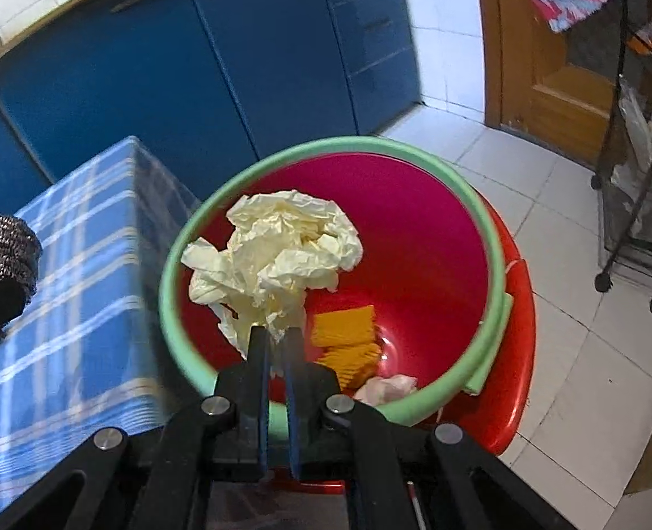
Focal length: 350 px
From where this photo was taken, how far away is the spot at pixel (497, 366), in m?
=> About 0.211 m
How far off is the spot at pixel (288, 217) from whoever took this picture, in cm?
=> About 12.5 cm
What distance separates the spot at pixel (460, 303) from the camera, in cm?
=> About 28.9 cm
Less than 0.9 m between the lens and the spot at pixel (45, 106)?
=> Yes
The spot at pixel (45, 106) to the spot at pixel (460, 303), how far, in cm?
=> About 75.6 cm
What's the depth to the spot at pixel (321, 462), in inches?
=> About 2.6 in
